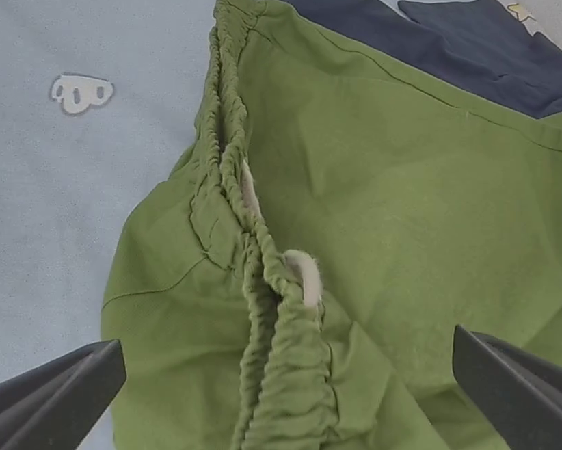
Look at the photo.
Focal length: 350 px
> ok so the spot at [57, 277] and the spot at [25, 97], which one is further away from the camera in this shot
The spot at [25, 97].
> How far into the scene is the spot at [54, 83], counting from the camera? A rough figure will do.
22 cm.
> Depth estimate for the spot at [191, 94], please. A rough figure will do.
24 cm.
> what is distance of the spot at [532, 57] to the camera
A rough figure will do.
34 cm.
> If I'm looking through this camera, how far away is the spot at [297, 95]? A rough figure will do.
21 cm.
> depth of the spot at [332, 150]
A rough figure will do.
20 cm.
